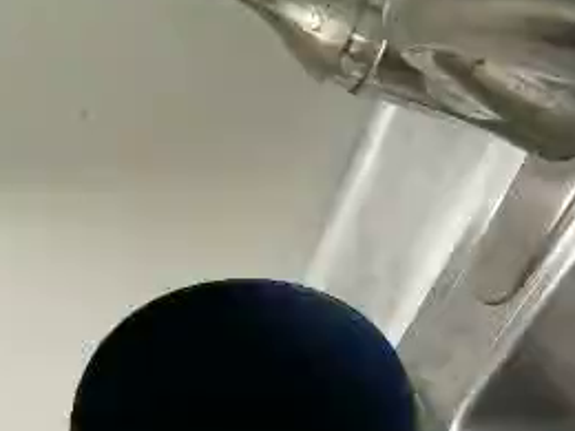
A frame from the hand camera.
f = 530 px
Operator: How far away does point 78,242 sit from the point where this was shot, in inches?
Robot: It's about 17.1 in away.
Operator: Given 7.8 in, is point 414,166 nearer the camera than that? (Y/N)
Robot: N
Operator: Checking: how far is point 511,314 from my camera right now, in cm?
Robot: Maybe 37.7 cm.
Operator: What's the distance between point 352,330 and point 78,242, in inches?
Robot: Looks like 14.3 in.
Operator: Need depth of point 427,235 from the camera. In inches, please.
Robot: 18.4 in, roughly.
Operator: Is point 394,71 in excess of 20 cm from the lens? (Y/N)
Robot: Y
